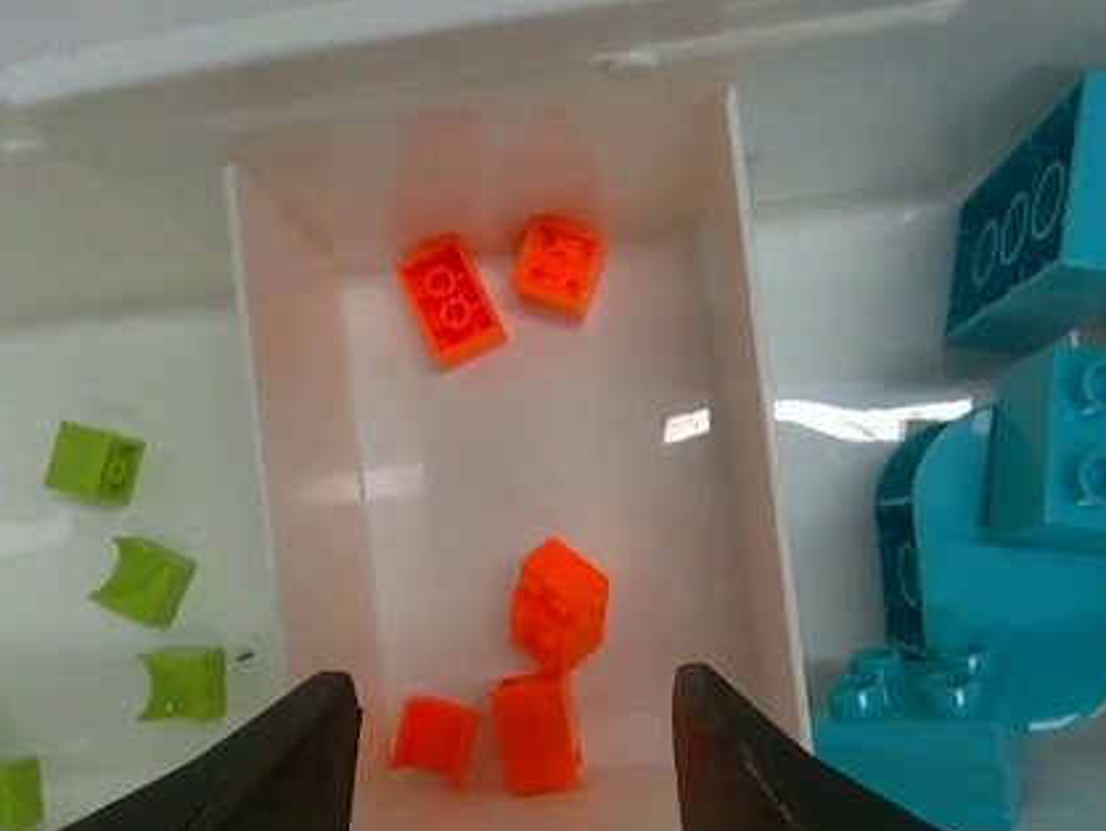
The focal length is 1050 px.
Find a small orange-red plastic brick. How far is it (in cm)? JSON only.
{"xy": [559, 268], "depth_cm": 22.5}
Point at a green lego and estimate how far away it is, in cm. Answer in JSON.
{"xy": [96, 461], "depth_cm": 23.6}
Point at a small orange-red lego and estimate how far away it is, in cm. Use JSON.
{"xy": [443, 284], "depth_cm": 23.3}
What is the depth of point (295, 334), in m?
0.203
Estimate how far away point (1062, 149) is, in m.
0.169
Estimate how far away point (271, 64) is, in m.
0.153
